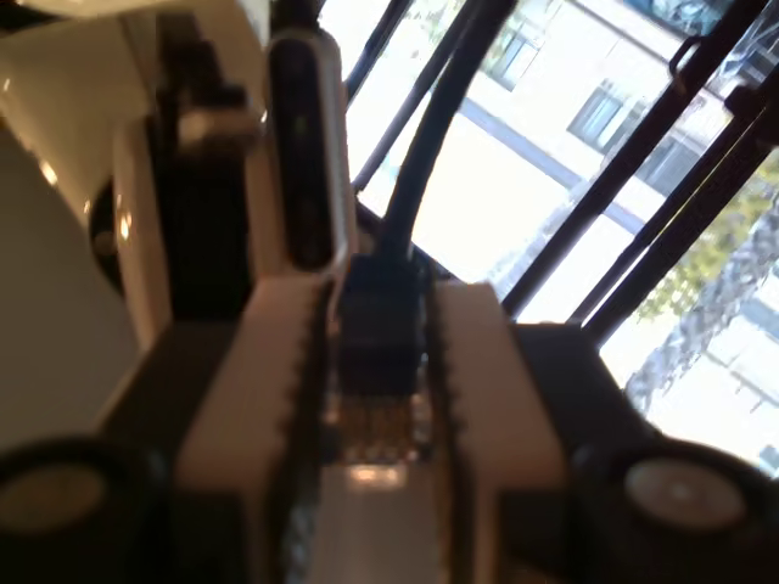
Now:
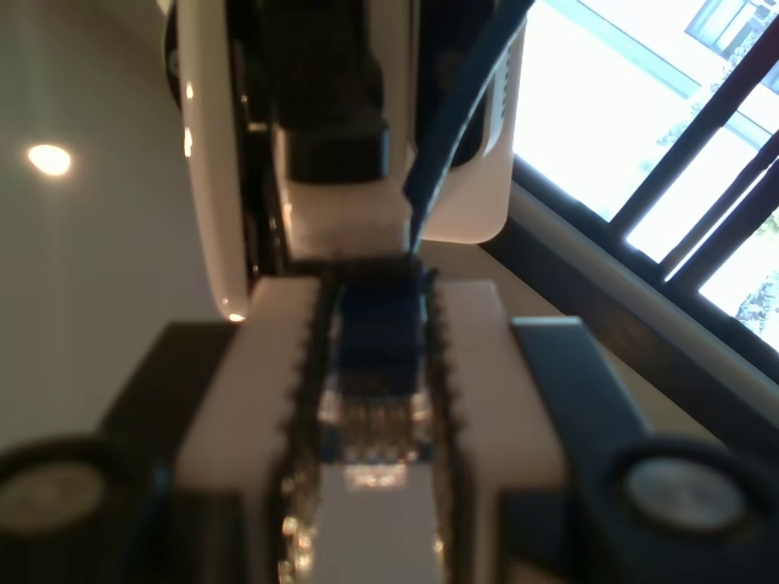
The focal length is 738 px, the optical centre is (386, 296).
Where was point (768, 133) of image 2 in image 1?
[642, 221]
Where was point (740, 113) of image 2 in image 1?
[616, 204]
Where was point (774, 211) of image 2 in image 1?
[653, 289]
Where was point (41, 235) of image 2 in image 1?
out of view
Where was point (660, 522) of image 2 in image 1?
on the gripper
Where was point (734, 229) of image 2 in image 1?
[616, 310]
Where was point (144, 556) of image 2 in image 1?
on the gripper
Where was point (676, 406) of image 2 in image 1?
hidden
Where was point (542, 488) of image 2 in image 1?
on the gripper
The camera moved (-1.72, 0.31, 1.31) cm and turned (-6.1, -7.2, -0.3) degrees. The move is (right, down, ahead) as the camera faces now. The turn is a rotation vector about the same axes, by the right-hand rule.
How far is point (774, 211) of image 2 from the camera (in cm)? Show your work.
Match in image 1: (653, 289)
Lens distortion: small
Corrected for the turn = (653, 289) rotated by (6.1, 7.2, 0.3) degrees = (766, 209)
Shift in x = 766 − 774 = -8 px, too small to triangulate
Depth ≈ 233.8 cm
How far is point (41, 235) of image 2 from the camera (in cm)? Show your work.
Match in image 1: out of view, so can't triangulate
Depth ≈ 175.5 cm
